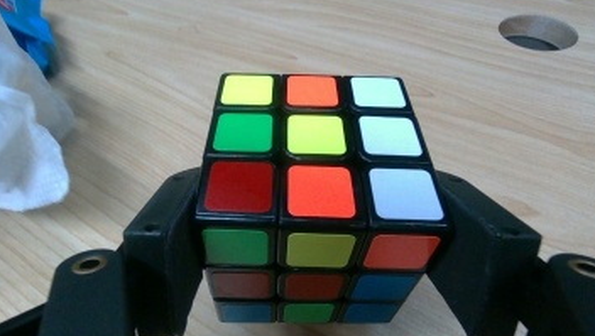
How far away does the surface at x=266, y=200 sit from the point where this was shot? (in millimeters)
76 mm from the camera.
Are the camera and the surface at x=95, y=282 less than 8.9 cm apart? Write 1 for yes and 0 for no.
1
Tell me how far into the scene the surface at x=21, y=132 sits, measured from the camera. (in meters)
Estimated at 0.151 m.
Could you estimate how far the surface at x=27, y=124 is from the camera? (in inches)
Close to 6.0 in.
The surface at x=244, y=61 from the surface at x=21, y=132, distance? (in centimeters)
Somewhere around 15.7 cm.
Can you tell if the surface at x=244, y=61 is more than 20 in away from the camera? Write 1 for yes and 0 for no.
0
